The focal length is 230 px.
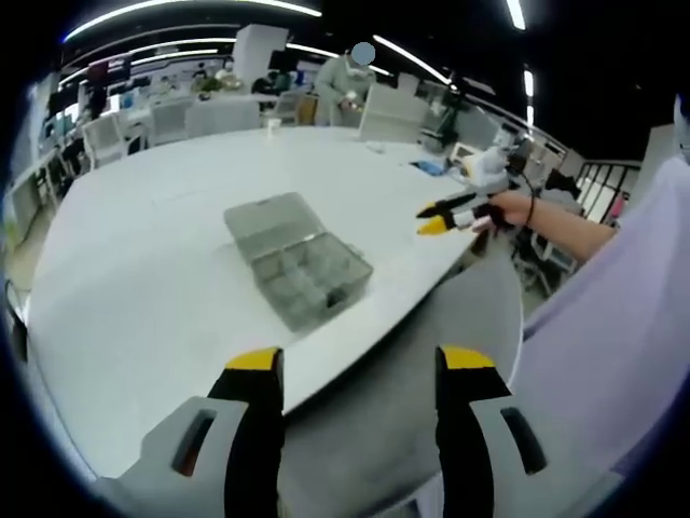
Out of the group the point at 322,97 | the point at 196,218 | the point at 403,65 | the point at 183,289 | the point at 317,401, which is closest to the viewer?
the point at 317,401

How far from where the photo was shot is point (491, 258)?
349mm

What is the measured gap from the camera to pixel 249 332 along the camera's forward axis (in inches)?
11.18

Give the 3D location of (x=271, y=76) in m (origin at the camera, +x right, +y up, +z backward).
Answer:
(-1.424, 2.981, -2.891)

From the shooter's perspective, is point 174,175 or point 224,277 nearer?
point 224,277

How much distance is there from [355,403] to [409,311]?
19.0 centimetres

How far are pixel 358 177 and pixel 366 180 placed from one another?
3.2 cm

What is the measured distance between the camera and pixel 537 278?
1.973 m

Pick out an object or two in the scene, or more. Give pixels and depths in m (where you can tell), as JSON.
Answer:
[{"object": "broad white table", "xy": [140, 281]}, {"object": "compartment box", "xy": [300, 273], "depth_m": 0.330}]

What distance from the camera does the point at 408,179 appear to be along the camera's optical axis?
35.81 inches

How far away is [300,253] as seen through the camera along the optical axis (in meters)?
0.370

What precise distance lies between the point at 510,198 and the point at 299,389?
43.3cm

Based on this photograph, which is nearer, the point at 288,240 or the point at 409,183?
the point at 288,240

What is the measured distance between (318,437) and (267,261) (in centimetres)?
25.9

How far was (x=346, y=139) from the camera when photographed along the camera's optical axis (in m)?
1.221

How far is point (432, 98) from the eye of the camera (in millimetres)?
4544

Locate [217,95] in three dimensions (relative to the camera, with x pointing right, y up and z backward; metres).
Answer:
(-1.853, 2.093, -2.149)

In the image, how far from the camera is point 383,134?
52.47 inches
